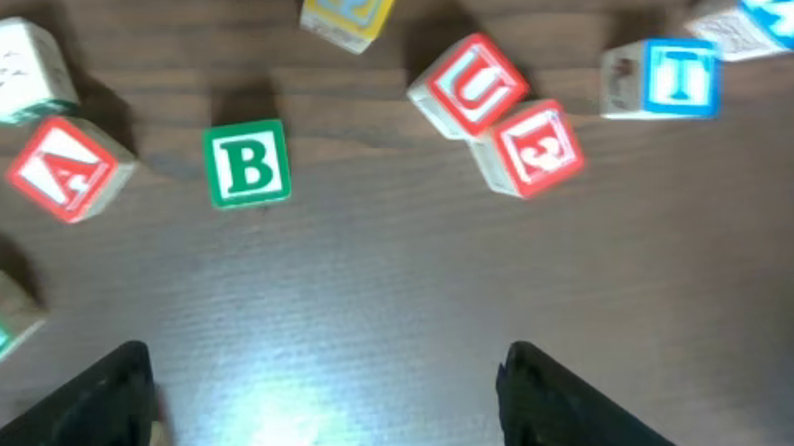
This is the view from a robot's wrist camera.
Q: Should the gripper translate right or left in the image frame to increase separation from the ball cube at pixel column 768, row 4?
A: left
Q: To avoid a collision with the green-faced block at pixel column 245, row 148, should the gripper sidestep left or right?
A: right
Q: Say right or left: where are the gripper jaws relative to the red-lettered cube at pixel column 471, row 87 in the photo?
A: left
